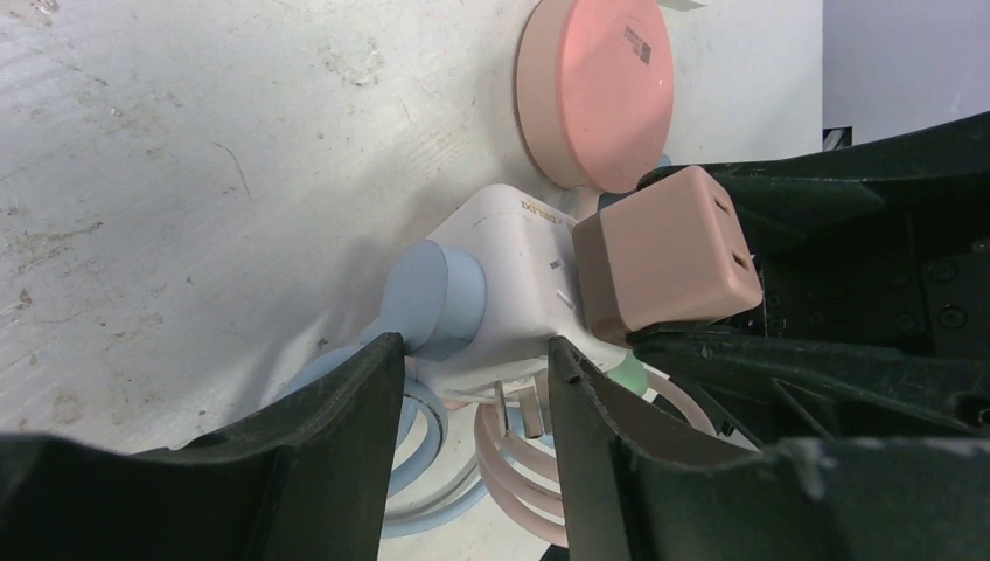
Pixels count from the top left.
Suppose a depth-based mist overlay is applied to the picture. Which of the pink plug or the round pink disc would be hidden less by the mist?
The pink plug.
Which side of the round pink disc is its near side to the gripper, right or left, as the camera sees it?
Left.
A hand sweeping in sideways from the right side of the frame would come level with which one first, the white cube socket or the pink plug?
The pink plug.
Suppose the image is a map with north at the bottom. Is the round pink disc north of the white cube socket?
No.
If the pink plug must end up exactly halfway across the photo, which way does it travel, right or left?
Left.
